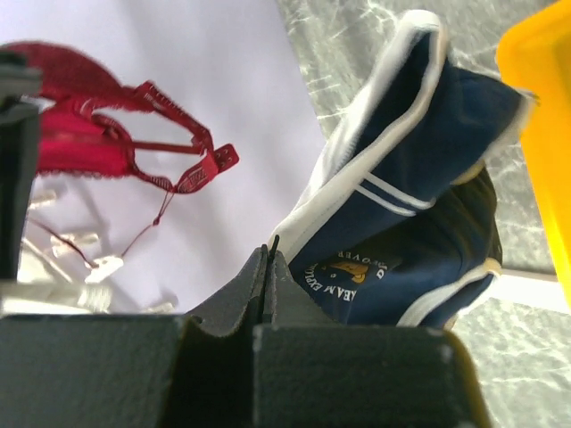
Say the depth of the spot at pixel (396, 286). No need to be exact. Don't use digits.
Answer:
seventeen centimetres
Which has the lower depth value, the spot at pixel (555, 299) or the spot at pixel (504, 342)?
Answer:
the spot at pixel (555, 299)
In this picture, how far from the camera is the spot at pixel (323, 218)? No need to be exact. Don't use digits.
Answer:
sixteen centimetres
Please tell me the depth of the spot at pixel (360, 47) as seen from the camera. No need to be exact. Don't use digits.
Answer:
forty-nine centimetres
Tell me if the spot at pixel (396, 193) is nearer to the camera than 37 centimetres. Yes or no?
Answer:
yes
